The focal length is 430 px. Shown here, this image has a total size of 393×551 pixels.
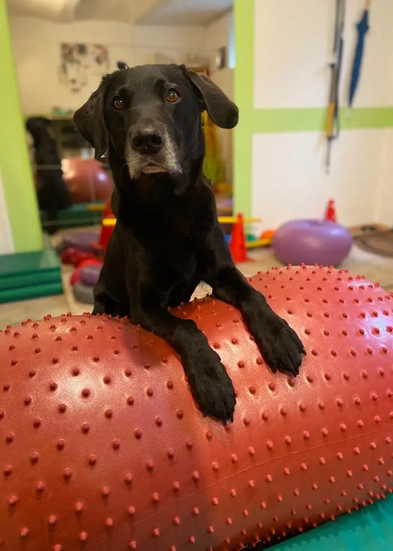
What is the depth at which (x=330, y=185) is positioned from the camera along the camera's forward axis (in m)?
4.01

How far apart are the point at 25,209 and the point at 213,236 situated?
2.47 metres

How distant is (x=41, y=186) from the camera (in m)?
3.58

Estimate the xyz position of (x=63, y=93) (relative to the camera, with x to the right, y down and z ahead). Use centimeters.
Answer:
(-101, -138, 328)

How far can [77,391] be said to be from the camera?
0.82 metres

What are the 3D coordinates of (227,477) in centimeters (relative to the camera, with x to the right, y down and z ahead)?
(6, 39, 83)

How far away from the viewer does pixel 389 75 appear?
3.92m

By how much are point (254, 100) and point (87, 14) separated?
55.5 inches

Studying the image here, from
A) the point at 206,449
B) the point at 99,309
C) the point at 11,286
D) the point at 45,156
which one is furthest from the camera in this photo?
the point at 45,156

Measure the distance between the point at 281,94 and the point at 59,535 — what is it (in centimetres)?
357

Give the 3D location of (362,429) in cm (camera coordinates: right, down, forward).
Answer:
(36, 33, 92)

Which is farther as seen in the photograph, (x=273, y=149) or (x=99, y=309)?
(x=273, y=149)

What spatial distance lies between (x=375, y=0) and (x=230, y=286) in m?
3.67

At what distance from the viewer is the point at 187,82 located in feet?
3.67

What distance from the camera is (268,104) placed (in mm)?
3553

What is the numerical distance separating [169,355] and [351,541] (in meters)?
0.54

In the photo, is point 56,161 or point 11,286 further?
point 56,161

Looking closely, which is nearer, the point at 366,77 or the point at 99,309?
the point at 99,309

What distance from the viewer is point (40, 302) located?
2.68 metres

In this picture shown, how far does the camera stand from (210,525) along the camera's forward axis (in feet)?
2.68

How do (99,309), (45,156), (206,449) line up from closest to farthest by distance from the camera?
(206,449) < (99,309) < (45,156)

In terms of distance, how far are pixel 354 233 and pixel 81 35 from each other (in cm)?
287

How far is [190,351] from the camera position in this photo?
0.90 metres
